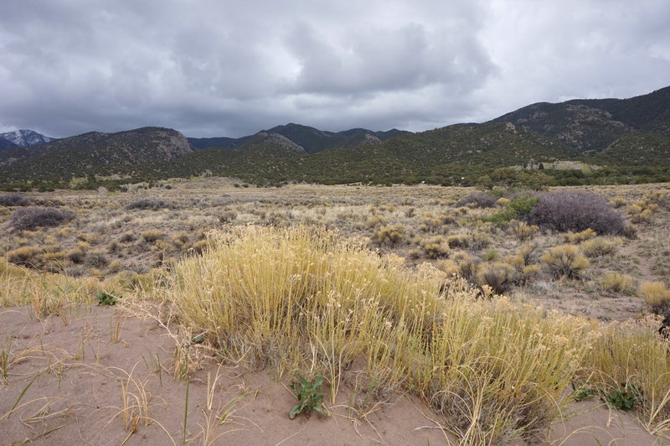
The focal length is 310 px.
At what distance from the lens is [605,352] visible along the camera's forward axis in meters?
3.62

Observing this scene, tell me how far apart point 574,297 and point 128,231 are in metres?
16.3

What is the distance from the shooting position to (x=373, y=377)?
230cm

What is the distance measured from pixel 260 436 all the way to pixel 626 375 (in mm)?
3897

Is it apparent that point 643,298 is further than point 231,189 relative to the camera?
No

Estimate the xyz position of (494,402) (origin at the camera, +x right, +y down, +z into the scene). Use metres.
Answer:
(1.17, 1.32, 2.28)

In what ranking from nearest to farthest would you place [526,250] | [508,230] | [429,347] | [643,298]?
[429,347] < [643,298] < [526,250] < [508,230]

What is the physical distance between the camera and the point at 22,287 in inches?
159

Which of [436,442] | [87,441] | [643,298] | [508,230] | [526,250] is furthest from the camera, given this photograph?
[508,230]

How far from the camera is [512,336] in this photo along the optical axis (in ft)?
9.37

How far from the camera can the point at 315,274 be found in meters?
3.43

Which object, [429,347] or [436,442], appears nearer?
[436,442]

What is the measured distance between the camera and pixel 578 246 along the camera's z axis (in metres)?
9.62

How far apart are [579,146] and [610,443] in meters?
98.4

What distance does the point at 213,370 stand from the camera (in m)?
2.45

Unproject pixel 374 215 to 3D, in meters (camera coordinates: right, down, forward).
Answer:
(2.30, -0.46, 18.02)

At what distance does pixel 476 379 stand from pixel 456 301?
887 mm

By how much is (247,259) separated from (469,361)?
2.12 m

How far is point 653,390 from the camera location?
2.76 metres

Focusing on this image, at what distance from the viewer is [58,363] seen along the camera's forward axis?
2297mm

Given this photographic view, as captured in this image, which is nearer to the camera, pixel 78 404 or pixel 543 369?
pixel 78 404

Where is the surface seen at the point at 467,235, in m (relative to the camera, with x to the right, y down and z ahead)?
(5.15, 0.47, 12.07)

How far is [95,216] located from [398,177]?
135 feet
